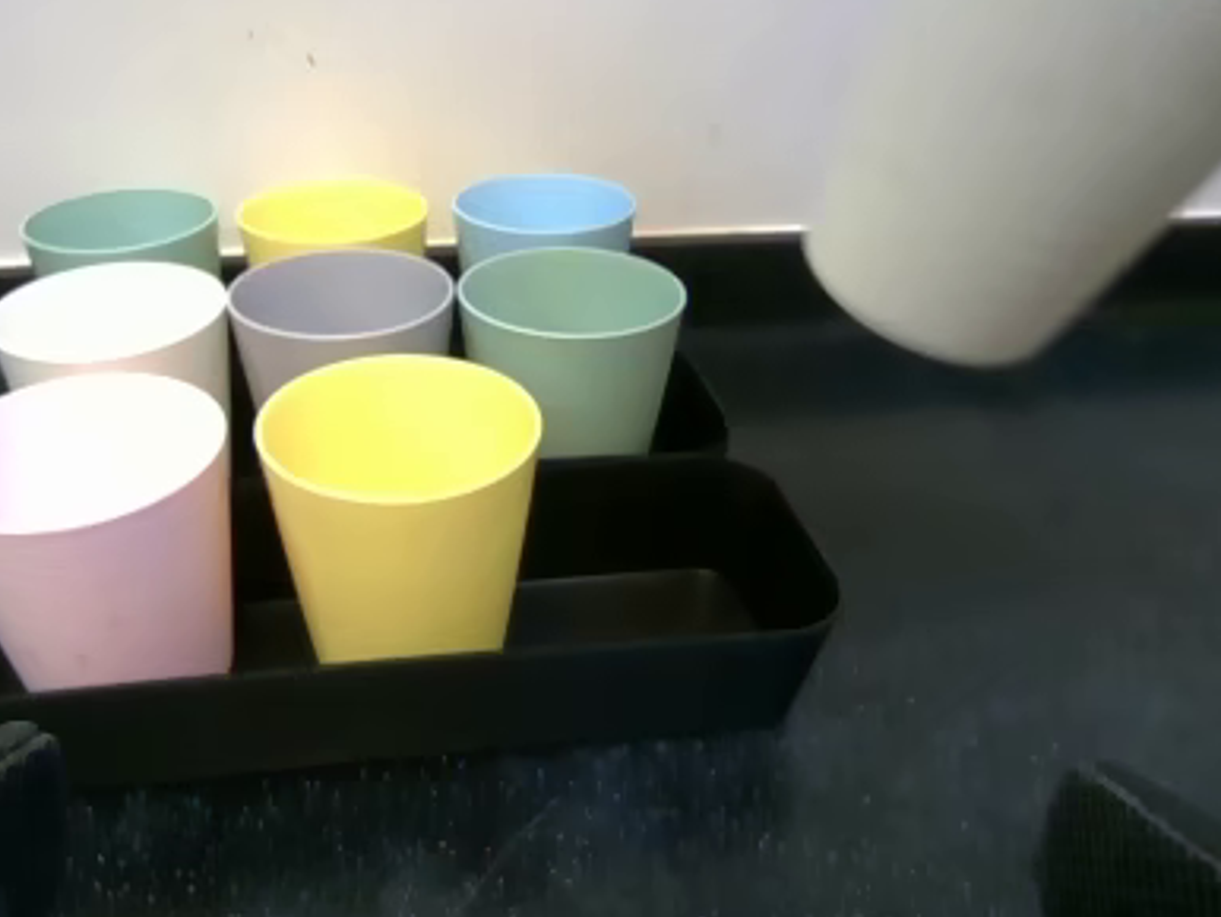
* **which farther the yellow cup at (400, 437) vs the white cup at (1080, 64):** the yellow cup
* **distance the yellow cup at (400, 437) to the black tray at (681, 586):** 11.1 centimetres
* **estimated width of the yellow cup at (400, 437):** 6.5 centimetres
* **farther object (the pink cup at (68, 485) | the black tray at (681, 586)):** the black tray
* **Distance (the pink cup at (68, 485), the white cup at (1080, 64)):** 25.9 centimetres
